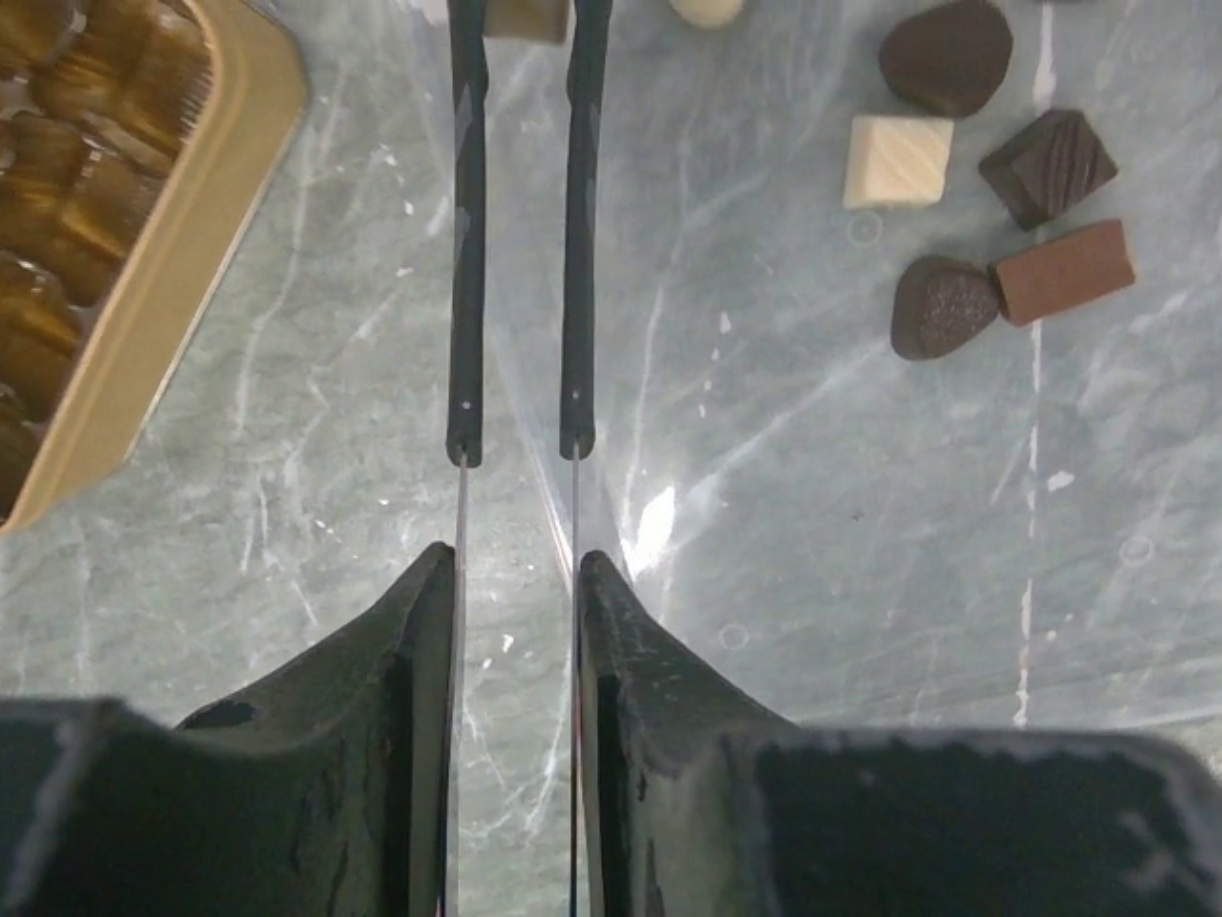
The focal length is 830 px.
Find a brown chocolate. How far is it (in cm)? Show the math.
Position in the image: (1068, 272)
Edges: (1005, 296), (1128, 249)
Apparent size = sqrt((1128 - 1005)^2 + (296 - 249)^2) = 132 px
Physical size: about 3.6 cm
Depth = focal length * physical size / apparent size = 830 * 3.6 / 132 = 22.6 cm
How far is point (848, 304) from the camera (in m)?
0.269
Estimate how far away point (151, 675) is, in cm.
33.9
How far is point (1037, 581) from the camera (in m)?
0.294
